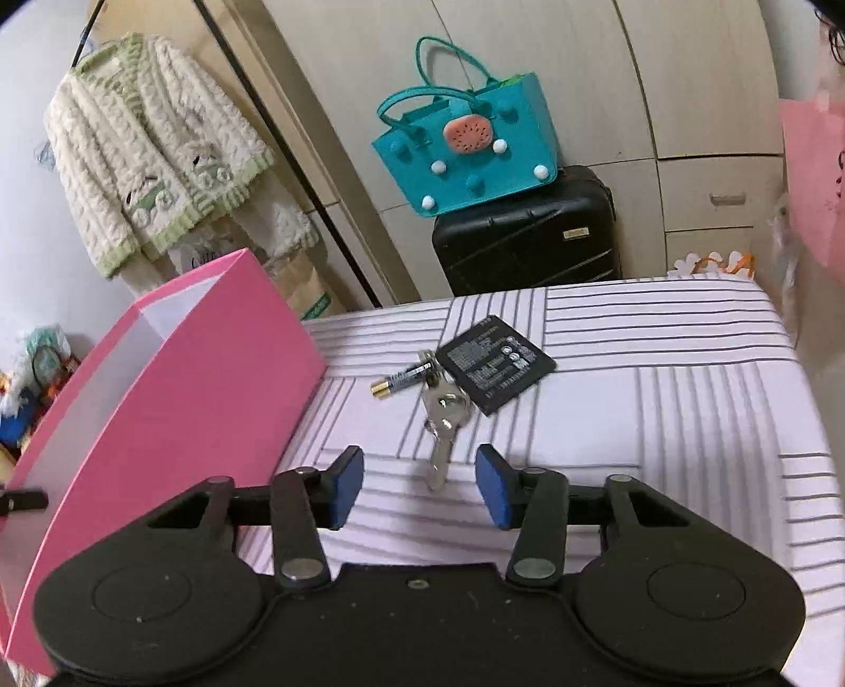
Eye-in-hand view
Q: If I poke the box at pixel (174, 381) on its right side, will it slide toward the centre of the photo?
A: no
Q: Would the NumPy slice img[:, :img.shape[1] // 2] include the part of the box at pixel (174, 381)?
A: yes
